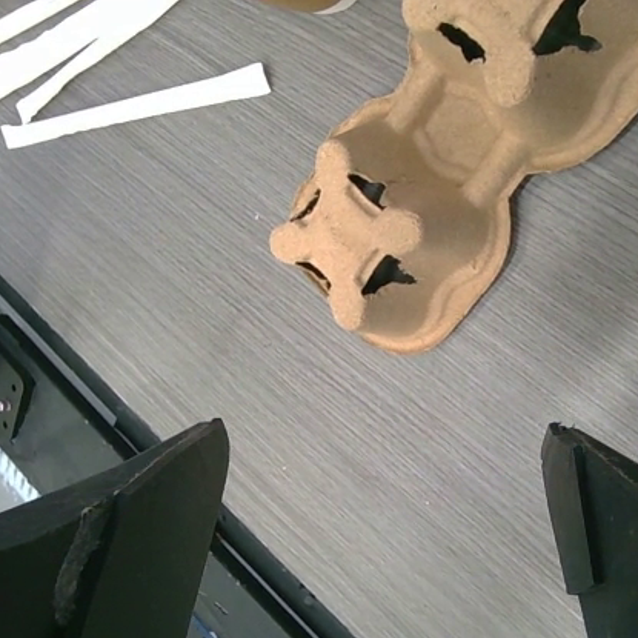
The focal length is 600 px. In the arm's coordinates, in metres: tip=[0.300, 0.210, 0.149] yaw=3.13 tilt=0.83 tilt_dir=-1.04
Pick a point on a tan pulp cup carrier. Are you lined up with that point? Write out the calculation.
Tan pulp cup carrier: at (518, 86)
Where the gripper would land if it went straight down: (538, 359)
Offset right in the picture: about 0.005 m, after correcting for the viewing angle (in raw pixels, the point is left of the landing spot)
Offset up in the picture: about 0.099 m
Picture right, in the arm's axes = (cos(yaw), sin(yaw)) = (cos(3.13), sin(3.13)) = (-1.000, 0.012)
Picture up, in the arm's axes = (-sin(yaw), cos(yaw)) = (-0.012, -1.000)
Move = offset right * picture right + offset up * picture up = 0.005 * (-1.000, 0.012) + 0.099 * (-0.012, -1.000) = (-0.006, -0.099) m
Target = tip + move = (0.300, 0.210) + (-0.006, -0.099) = (0.294, 0.111) m
Distance to move = sqrt((-0.006)^2 + (-0.099)^2) = 0.099 m
Lined up (within 0.02 m)? 0.099 >= 0.02, so no
